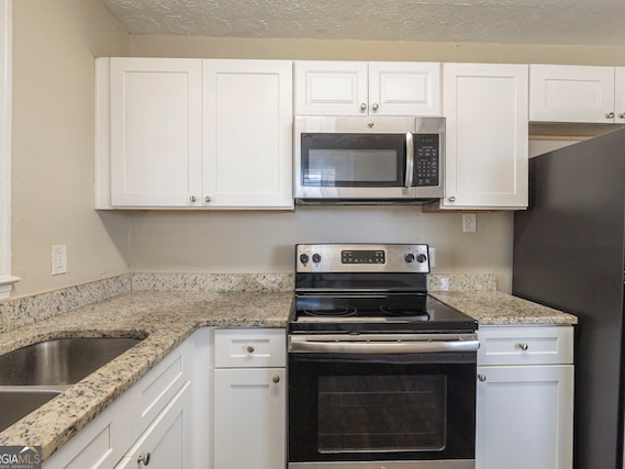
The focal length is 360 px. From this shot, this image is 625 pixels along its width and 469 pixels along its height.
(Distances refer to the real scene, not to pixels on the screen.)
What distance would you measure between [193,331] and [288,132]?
1.03m

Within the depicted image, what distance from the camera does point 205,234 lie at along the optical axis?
84.1 inches

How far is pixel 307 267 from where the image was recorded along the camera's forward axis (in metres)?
1.96

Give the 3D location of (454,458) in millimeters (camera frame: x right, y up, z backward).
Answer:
(572, -904, -1416)

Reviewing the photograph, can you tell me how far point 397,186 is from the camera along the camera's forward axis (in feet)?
5.73

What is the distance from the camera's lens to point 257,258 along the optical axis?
214cm

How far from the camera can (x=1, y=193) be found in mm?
1232

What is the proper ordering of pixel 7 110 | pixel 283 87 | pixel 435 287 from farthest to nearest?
pixel 435 287 > pixel 283 87 > pixel 7 110

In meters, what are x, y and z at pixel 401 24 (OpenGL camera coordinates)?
(0.49, 1.15, -1.93)

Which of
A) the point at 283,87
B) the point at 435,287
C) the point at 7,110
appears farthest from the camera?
the point at 435,287

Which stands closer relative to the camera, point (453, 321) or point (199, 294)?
point (453, 321)

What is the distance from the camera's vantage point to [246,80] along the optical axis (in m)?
1.78

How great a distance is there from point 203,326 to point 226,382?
250mm

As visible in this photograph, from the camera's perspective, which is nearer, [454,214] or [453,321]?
[453,321]

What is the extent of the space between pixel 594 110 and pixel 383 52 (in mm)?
1166

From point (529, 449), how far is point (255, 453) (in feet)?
3.92

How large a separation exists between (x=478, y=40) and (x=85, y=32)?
2074 millimetres

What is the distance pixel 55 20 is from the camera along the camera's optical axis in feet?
4.87

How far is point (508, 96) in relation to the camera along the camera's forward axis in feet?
5.86

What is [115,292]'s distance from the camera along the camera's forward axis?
6.32 ft

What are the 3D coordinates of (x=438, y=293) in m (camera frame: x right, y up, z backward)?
(0.73, -0.34, -2.03)

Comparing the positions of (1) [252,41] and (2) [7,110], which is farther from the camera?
(1) [252,41]

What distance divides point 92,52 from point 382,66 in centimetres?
142
